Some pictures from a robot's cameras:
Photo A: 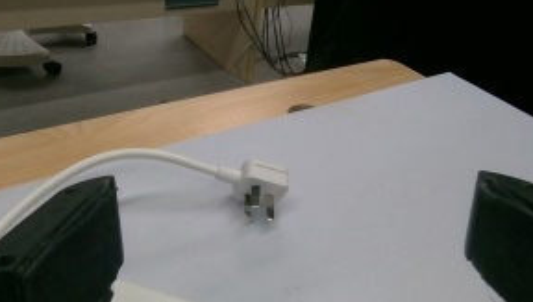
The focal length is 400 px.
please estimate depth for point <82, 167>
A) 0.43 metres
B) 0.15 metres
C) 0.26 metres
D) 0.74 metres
C
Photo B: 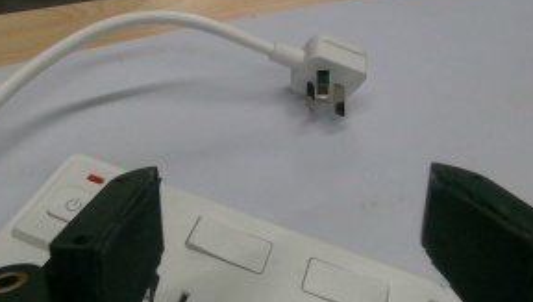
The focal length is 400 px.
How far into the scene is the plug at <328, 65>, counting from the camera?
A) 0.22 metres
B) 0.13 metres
A
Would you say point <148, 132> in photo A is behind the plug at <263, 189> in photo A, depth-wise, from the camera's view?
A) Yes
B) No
A
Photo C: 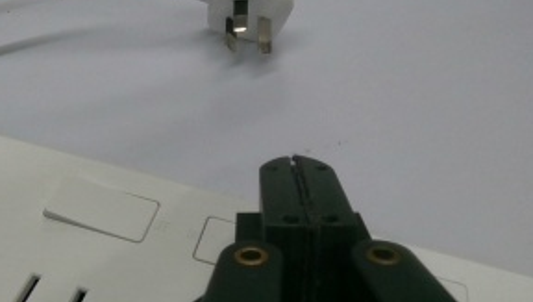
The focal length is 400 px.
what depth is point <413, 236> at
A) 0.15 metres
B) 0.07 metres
A
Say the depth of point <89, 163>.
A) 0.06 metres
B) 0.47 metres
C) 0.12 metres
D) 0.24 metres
C
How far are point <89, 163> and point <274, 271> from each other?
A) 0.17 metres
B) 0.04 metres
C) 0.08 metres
C
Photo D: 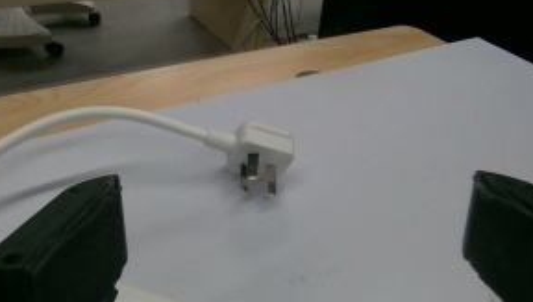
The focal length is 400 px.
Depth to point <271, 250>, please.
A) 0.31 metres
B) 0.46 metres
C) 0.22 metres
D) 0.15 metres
C
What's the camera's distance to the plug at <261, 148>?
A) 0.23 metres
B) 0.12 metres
A
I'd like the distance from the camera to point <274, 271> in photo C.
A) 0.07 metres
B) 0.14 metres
A
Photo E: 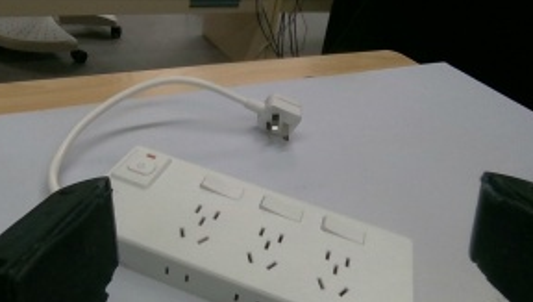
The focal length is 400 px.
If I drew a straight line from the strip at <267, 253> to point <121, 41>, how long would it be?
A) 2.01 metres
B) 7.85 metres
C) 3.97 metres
A
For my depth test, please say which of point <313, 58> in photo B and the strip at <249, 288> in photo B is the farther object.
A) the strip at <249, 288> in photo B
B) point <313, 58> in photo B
B
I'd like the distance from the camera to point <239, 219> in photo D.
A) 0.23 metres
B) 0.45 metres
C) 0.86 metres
A
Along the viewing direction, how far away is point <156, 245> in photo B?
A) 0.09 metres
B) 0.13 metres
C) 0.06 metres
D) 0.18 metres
A
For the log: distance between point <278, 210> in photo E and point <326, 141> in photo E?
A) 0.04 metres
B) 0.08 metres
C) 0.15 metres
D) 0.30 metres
C
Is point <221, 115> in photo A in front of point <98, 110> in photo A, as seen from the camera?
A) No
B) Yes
B
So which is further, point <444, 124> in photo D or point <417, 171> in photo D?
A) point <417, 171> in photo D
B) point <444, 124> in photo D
B
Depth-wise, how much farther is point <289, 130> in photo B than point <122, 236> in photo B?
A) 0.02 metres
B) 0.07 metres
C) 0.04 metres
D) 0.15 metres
D
